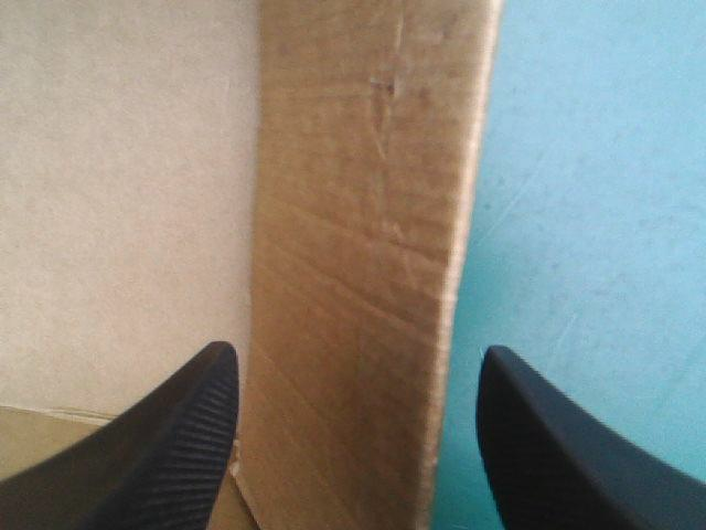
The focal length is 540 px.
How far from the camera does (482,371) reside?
0.383 ft

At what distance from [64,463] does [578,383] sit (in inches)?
6.82

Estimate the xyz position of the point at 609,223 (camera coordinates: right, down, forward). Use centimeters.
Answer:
(8.8, -0.5, 18.7)

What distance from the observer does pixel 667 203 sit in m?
0.184

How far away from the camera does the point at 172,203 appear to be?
0.201 meters

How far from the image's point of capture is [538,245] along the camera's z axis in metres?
0.190

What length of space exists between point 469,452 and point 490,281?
0.215 feet

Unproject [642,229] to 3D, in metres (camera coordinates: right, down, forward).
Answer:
(0.098, -0.004, 0.186)

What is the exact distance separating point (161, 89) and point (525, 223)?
0.136 m

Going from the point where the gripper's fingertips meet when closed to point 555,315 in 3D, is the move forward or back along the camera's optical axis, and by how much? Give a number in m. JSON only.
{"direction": "forward", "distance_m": 0.071}

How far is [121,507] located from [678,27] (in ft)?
0.647

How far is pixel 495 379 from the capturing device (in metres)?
0.108

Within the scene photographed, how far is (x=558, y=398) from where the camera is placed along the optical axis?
0.314ft

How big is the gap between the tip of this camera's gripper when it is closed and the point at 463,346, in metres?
0.086

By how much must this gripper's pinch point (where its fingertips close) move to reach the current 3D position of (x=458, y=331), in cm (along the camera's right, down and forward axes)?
(3.7, 0.1, 7.6)

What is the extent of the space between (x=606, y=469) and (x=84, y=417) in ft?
0.666

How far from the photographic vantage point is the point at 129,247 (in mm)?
204

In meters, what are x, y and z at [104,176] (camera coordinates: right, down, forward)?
(-0.091, -0.023, 0.201)

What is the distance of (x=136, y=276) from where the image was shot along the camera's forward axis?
20.6cm

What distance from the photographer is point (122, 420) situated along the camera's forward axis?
85mm

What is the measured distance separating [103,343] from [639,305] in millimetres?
197

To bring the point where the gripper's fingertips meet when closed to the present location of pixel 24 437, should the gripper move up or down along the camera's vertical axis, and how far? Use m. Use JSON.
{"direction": "down", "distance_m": 0.045}
